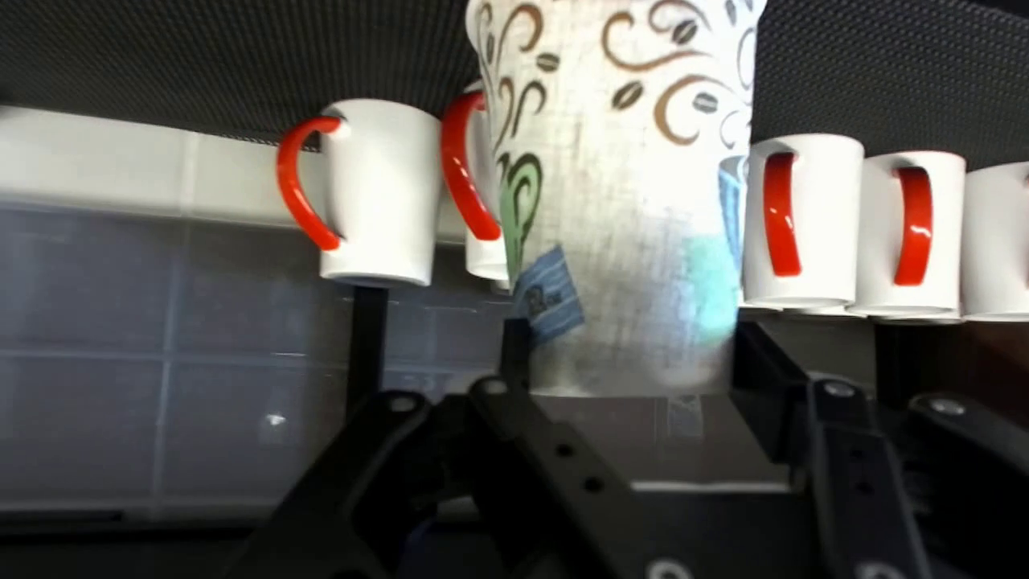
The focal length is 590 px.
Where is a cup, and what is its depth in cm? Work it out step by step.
Location: (635, 209)
Edges: (501, 198), (743, 198)
Apparent span = 743 - 501 = 242 px
True span: about 6.3 cm
Depth = focal length * true span / apparent span = 590 * 6.3 / 242 = 15.4 cm
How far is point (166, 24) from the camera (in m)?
0.296
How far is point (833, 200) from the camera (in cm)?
39.8
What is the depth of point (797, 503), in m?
0.093
